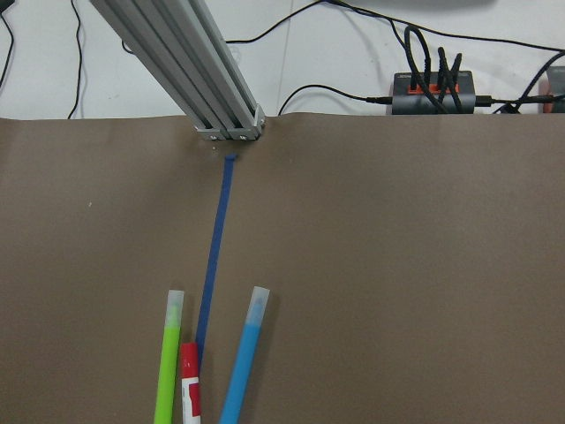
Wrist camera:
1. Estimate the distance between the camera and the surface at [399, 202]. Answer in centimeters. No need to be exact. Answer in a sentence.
As far as I can tell, the surface at [399, 202] is 39 centimetres from the camera.
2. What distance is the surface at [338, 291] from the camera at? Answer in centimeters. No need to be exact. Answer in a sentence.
The range from the camera to the surface at [338, 291] is 37 centimetres.
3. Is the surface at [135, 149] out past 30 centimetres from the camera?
Yes.
